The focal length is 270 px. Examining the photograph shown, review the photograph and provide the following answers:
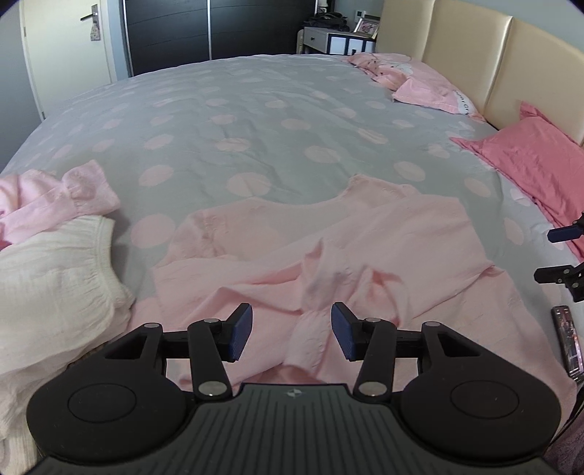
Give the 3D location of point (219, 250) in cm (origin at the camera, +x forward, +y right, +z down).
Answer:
(34.0, -9.4, 0.8)

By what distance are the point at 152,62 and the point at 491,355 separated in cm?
254.5

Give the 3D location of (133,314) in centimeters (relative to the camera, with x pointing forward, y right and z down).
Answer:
(28.0, -19.3, 8.5)

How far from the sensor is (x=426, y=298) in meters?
0.301

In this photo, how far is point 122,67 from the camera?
1.545 m

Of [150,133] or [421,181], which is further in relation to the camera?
[150,133]

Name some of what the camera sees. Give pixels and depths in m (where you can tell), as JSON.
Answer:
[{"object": "beige headboard", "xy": [475, 48], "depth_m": 0.764}, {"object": "grey bedspread", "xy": [256, 110], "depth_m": 0.678}, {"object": "cream garment", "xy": [55, 285]}, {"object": "phone", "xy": [568, 340]}]

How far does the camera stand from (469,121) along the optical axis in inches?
32.85

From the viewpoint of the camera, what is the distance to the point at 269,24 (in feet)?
5.692

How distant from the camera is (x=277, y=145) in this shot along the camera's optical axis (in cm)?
54.9

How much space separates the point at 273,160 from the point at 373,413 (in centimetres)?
50.4

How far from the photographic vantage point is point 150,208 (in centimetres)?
39.9

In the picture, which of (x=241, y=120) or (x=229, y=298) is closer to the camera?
(x=229, y=298)

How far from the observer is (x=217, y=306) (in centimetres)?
25.1

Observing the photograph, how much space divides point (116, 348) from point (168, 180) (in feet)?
1.453

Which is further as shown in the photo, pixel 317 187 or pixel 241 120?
pixel 241 120

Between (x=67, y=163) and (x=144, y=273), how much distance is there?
1.650ft

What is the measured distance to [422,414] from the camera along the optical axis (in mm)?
47
